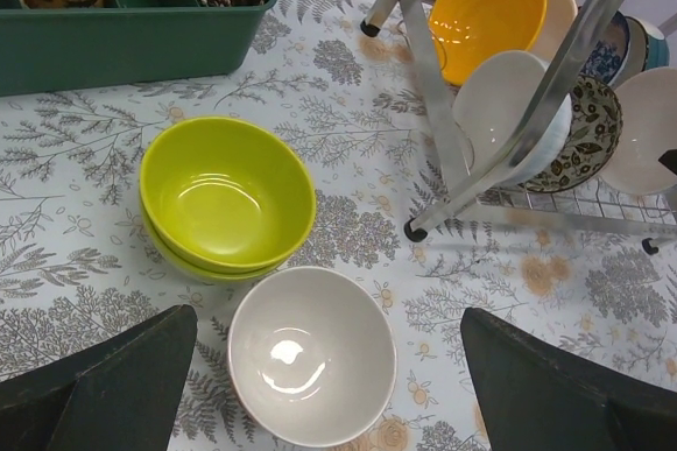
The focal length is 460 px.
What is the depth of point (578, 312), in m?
0.501
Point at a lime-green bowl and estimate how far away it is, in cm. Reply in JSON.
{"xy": [228, 195], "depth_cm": 33.4}
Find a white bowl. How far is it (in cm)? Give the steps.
Location: (665, 101)
Edge pixels: (651, 193), (674, 68)
Size in pixels = sqrt((674 - 651)**2 + (193 - 68)**2) = 127 px
Real size ~ 11.2 cm
Depth = focal length * real size / size in pixels = 460 * 11.2 / 127 = 40.6 cm
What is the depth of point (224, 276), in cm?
28.6
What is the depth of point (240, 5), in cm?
38.4
